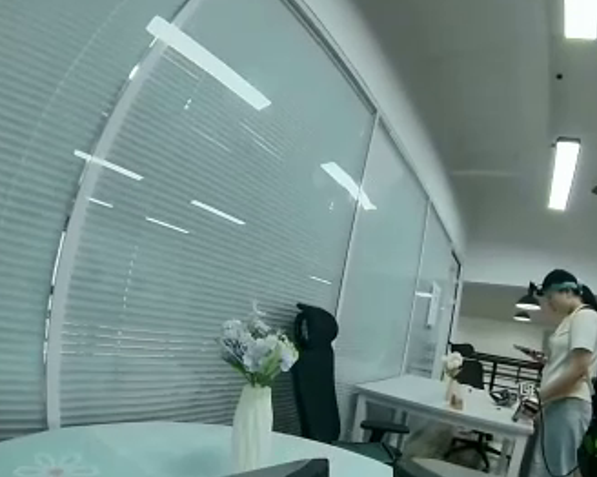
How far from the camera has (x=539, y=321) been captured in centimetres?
345.6

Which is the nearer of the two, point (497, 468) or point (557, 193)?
point (497, 468)

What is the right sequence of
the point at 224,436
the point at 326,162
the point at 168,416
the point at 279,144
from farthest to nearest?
the point at 326,162 > the point at 279,144 > the point at 168,416 > the point at 224,436

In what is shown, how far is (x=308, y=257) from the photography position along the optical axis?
1181mm

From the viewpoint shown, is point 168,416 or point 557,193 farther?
point 557,193

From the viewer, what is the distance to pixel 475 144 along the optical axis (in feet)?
9.79

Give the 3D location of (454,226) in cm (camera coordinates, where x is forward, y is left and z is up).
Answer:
(316.4, -191.4, 23.7)

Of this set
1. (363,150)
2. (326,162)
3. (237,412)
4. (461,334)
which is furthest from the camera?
(461,334)

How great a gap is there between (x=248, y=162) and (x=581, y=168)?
414.3 cm

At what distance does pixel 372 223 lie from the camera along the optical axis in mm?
1587

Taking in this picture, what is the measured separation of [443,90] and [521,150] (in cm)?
124.7

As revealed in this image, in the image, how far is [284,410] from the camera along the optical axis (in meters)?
0.99

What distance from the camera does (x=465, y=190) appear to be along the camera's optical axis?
3.56 metres

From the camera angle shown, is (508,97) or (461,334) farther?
(461,334)

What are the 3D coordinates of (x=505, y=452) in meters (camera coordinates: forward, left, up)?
(1.424, -1.733, -1.775)

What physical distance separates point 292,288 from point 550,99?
3.02 m

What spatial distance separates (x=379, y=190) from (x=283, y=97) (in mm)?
825

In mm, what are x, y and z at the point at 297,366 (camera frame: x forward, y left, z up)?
(798, 16, -392)

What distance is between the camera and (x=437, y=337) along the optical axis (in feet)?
9.16

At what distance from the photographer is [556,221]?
3.10m

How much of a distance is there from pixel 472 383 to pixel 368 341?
162.4 centimetres

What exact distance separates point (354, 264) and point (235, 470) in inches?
45.59

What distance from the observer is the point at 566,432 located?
0.65 meters
